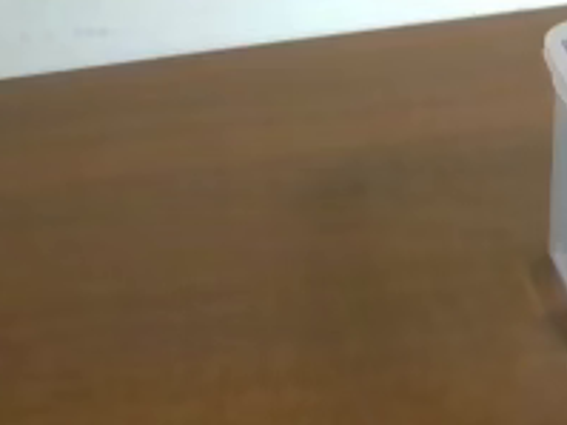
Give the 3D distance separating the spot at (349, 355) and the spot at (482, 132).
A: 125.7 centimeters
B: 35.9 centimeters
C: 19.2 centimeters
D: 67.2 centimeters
C
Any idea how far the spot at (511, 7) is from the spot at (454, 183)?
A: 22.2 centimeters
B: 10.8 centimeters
A
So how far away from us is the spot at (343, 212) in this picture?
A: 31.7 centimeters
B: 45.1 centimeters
B
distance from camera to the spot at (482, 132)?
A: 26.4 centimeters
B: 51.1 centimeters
B
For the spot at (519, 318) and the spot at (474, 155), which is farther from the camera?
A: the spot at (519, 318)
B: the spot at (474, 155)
B
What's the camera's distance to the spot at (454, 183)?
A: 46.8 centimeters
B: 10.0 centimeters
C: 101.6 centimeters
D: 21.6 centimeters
A
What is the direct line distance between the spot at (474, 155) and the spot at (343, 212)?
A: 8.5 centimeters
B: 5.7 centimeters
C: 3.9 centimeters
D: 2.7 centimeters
A
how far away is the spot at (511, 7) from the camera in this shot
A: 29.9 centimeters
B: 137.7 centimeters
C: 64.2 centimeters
C
